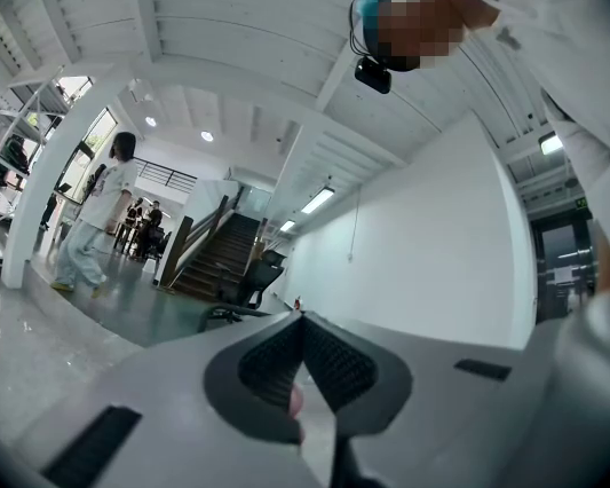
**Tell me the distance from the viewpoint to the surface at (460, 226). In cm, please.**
I'd say 108.8 cm.

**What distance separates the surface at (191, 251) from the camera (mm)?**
Close to 3337 mm.

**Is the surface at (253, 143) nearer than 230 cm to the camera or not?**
No.

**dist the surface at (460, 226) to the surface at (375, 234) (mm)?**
approx 1076 mm

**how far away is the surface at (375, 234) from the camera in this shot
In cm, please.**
I'd estimate 211.4 cm.

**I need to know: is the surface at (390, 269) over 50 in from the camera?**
Yes.

